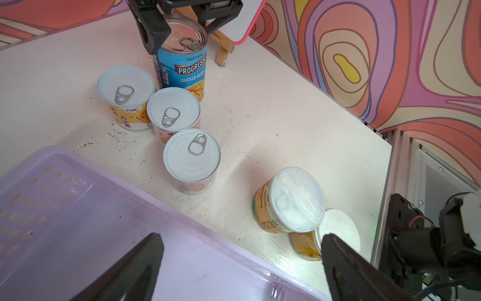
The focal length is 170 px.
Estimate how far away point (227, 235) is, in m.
0.25
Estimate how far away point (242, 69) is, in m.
0.41
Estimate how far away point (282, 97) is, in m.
0.41
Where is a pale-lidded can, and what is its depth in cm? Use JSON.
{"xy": [126, 85], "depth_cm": 24.6}
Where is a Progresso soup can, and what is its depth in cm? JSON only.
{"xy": [179, 59], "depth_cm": 24.0}
